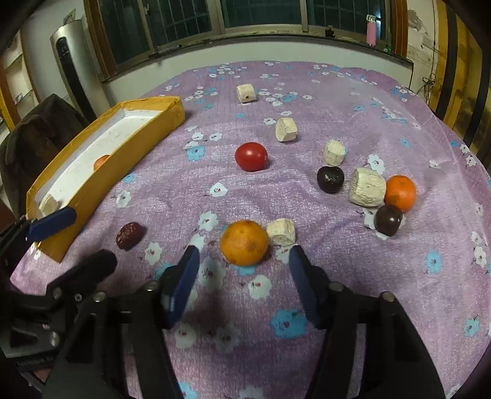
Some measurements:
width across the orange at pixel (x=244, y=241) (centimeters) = 3.0
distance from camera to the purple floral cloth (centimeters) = 9.4
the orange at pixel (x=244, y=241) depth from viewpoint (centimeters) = 11.3
